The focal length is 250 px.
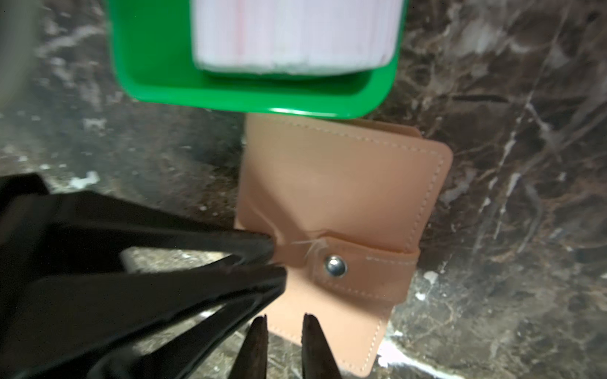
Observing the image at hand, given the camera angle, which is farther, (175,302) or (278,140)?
(278,140)

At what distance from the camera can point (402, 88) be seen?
0.100 m

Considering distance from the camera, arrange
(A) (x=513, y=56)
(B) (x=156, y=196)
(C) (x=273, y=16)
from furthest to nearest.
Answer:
(B) (x=156, y=196) > (A) (x=513, y=56) > (C) (x=273, y=16)

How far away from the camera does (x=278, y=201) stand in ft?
0.362

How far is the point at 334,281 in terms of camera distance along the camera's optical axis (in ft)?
0.359

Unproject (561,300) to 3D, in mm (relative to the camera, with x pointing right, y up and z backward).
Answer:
(99, -40, -106)

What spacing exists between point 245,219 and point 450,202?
0.090 meters

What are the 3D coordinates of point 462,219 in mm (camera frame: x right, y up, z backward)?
(64, -11, -107)

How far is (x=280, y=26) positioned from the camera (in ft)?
0.204

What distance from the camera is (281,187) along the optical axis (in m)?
0.108

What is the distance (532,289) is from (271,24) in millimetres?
133

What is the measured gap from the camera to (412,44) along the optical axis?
95 mm

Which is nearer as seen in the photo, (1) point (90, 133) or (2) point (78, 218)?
(2) point (78, 218)

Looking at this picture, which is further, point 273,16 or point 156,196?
point 156,196

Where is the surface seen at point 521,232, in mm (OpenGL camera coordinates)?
(83, -15, -103)

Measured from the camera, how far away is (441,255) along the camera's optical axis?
113 mm

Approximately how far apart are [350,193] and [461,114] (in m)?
0.049

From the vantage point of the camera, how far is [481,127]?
9.7 cm

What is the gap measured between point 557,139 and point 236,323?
0.135 m

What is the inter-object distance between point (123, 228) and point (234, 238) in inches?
1.62

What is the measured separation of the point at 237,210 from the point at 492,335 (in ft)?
0.411

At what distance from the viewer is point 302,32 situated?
0.061 metres

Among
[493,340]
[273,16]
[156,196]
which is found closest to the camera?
[273,16]
